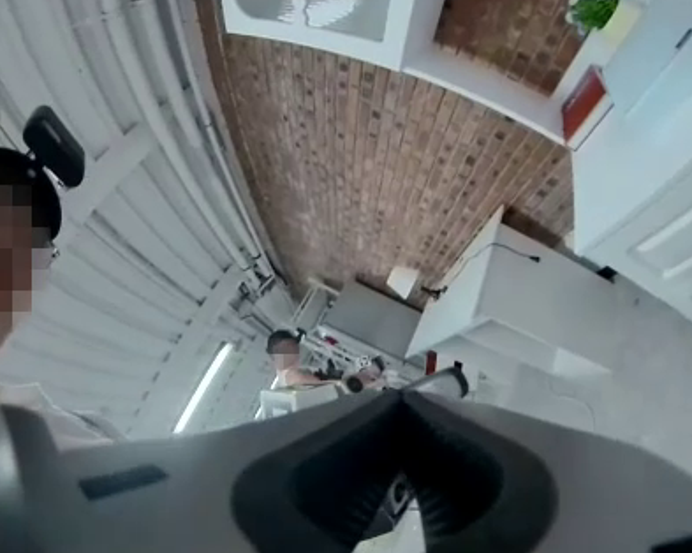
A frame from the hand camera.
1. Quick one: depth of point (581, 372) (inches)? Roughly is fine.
36 in
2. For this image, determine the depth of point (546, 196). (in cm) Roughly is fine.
92 cm
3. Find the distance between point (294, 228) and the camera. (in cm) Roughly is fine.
247 cm
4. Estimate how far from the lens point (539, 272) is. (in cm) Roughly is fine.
93 cm
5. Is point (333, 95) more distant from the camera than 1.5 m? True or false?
false
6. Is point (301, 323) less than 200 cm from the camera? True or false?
false
